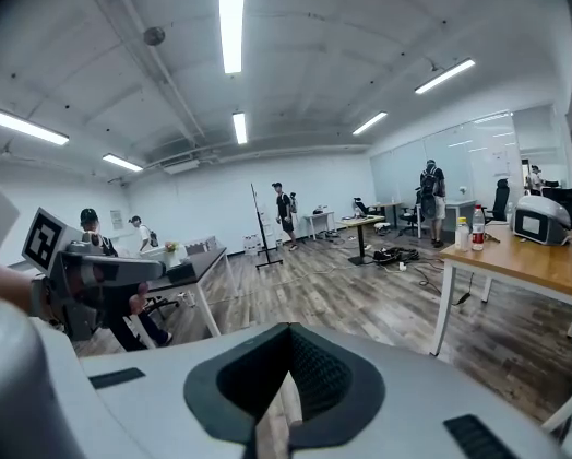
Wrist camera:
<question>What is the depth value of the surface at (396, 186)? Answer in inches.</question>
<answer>Around 173.4 in</answer>
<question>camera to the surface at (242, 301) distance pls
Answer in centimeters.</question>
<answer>Around 217.9 cm</answer>
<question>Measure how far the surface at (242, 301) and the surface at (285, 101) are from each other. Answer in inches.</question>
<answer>Around 173.9 in</answer>
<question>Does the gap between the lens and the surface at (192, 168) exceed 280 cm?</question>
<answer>Yep</answer>
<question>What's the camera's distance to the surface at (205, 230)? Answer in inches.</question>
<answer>Around 191.4 in</answer>
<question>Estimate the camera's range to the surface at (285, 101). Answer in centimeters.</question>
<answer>Around 354.0 cm</answer>
